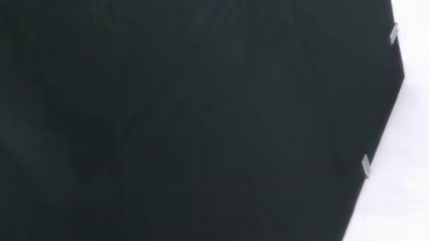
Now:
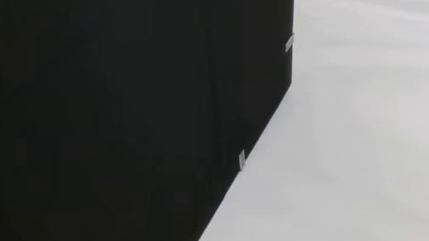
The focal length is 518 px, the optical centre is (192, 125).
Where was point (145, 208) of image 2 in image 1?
[271, 228]
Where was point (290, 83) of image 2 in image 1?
[403, 76]
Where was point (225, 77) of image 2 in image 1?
[329, 80]
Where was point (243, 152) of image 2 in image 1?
[365, 157]
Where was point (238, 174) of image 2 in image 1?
[365, 181]
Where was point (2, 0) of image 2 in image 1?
[98, 42]
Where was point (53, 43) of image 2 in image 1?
[151, 75]
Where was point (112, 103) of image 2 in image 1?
[218, 125]
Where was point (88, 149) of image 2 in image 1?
[202, 174]
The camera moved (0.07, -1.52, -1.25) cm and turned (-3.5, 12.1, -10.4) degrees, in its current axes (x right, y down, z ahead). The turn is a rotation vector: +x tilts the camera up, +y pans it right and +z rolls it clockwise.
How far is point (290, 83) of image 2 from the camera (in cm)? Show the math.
Same point in image 1: (403, 76)
Lens distortion: small
Corrected for the turn = (403, 76) rotated by (3.5, -12.1, 10.4) degrees = (293, 75)
Disparity in y = 75 - 83 = -8 px, too small to triangulate
Depth by eye: about 115.2 cm
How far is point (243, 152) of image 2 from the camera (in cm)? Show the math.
Same point in image 1: (365, 157)
Lens distortion: small
Corrected for the turn = (365, 157) rotated by (3.5, -12.1, 10.4) degrees = (245, 144)
Disparity in y = 144 - 152 = -8 px, too small to triangulate
Depth by eye: about 97.9 cm
